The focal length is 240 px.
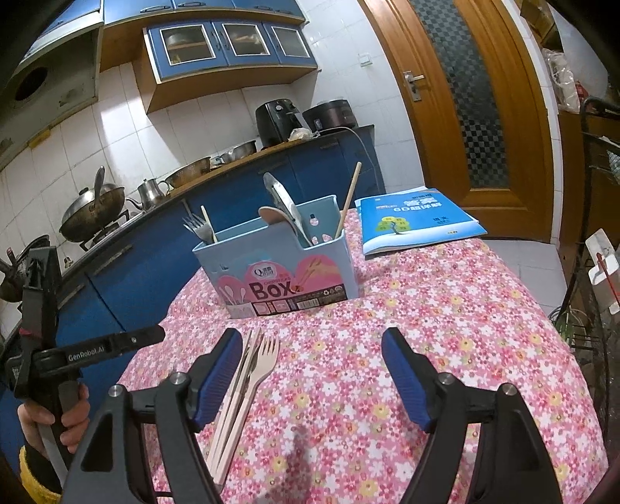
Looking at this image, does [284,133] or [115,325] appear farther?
[284,133]

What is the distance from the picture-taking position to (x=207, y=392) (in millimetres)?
70

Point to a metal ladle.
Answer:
[285, 205]

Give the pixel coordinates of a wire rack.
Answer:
(593, 310)

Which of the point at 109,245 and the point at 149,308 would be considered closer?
the point at 109,245

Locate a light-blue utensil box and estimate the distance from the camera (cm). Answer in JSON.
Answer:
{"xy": [283, 268], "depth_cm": 26.4}

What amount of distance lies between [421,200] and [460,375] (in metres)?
0.41

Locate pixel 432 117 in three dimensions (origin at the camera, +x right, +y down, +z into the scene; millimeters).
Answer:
(652, -815, 961)

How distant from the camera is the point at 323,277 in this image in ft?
0.88

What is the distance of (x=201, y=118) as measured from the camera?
1.04 m

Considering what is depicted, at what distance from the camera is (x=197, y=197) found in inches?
26.43

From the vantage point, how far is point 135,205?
0.84 metres

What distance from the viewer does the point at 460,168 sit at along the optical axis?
104.7cm

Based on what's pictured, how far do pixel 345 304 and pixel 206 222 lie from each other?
23.0cm

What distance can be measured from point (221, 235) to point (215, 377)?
284 mm

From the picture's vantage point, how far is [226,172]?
728 mm

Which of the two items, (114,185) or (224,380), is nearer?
(224,380)

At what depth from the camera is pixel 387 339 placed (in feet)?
0.34

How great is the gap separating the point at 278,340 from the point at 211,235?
0.18 metres

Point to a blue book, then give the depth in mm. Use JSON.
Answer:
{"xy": [415, 220], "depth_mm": 376}

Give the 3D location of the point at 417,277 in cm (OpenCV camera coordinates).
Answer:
(13.2, 0.9, 27.5)
